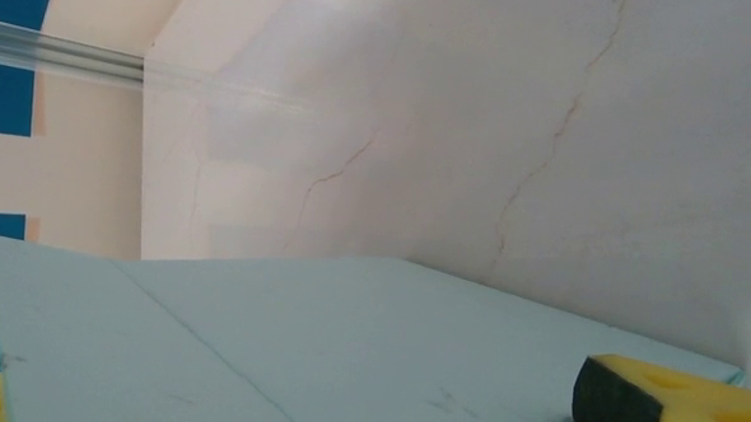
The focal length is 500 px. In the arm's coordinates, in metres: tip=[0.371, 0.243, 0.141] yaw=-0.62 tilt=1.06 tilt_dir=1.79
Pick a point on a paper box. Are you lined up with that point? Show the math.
Paper box: at (320, 352)
Spot straight below the gripper: (349, 378)
Gap right in the image ~ -0.023 m
Gap up in the image ~ 0.002 m
Image right, in the arm's axes = (cos(yaw), sin(yaw)) = (cos(-0.62), sin(-0.62)) = (0.814, -0.581)
Image up, in the arm's axes = (-sin(yaw), cos(yaw)) = (0.581, 0.814)
Move = gap right * image right + gap up * image up = -0.023 * (0.814, -0.581) + 0.002 * (0.581, 0.814) = (-0.018, 0.015) m
Target = tip + move = (0.371, 0.243) + (-0.018, 0.015) = (0.353, 0.258) m
Length of the move = sqrt((-0.018)**2 + 0.015**2) = 0.023 m
Lined up (within 0.02 m)? 0.023 >= 0.02, so no
